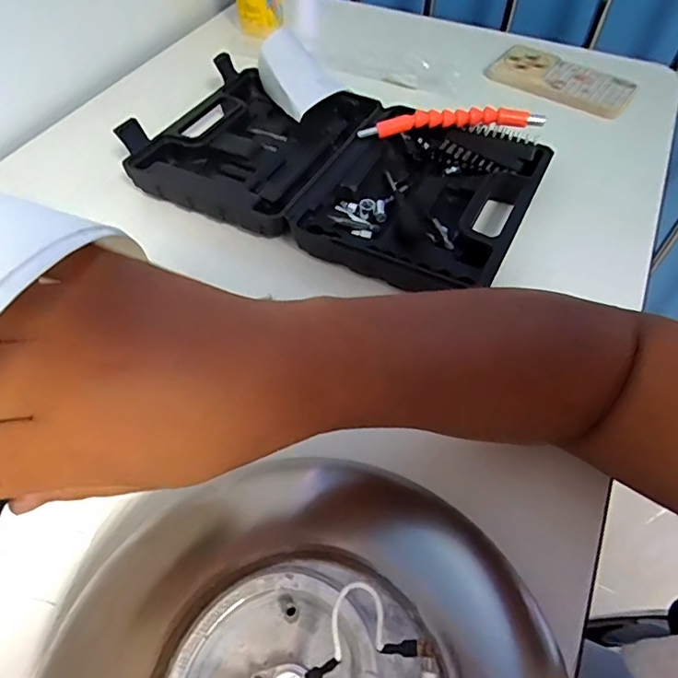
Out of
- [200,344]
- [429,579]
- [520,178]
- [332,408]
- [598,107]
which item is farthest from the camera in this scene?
[598,107]

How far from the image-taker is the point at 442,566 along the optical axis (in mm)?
248

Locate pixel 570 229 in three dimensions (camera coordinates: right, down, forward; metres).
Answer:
(0.394, -0.186, 0.891)

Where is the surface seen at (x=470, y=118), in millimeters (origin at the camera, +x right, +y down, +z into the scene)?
(122, -206, 489)

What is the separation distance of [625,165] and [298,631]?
772mm

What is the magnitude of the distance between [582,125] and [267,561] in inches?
24.09

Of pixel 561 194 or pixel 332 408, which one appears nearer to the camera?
pixel 332 408

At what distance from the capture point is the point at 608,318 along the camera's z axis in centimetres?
29.4

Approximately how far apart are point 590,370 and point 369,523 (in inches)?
5.17

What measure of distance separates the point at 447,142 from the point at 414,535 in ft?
1.19

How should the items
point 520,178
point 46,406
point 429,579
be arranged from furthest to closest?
point 520,178 > point 429,579 > point 46,406

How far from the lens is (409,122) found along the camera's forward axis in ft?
1.59

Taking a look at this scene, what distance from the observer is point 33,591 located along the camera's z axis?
27.8cm

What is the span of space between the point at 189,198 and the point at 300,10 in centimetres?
61.1

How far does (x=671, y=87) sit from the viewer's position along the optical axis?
0.66 metres

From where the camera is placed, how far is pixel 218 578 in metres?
0.22

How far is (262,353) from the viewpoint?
174 mm

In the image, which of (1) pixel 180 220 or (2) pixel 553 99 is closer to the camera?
(1) pixel 180 220

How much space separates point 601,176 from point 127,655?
80.2 cm

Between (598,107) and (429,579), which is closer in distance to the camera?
(429,579)

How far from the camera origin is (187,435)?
15.6cm

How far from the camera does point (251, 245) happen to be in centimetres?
46.0

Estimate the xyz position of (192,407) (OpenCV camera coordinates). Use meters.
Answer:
(-0.044, 0.020, 0.156)
